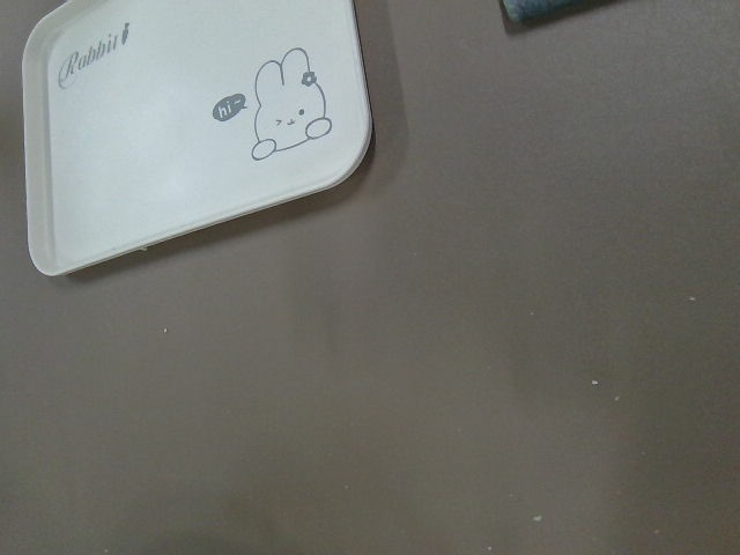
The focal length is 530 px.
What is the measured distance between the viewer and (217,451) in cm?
33.8

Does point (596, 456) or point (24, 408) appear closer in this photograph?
point (596, 456)

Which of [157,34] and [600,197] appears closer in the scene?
[600,197]

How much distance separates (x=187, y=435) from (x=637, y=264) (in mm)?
286

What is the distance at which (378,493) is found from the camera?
0.941 feet

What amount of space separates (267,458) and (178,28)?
1.004 ft

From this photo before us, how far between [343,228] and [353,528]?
6.57 inches

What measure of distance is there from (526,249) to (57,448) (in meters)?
0.378

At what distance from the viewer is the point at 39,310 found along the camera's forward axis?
17.04 inches

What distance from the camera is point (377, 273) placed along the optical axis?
299mm

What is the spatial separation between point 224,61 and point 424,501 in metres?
0.303

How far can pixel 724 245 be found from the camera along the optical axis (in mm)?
226

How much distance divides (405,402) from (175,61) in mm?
291

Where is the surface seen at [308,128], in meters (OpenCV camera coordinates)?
(-0.039, -0.090, 0.326)

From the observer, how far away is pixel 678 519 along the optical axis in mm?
225

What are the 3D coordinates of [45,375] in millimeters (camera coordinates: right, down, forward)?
(-258, 79, 422)

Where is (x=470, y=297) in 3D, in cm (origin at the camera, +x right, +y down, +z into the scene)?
(5.0, 1.1, 27.4)

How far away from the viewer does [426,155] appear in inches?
11.47

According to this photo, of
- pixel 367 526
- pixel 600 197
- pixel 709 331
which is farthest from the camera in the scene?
pixel 367 526

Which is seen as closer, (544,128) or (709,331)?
(709,331)

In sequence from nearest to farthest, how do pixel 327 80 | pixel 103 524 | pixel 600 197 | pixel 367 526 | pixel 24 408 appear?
pixel 600 197
pixel 367 526
pixel 327 80
pixel 103 524
pixel 24 408

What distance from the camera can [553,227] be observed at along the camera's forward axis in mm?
258

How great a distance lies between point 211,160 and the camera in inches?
14.16
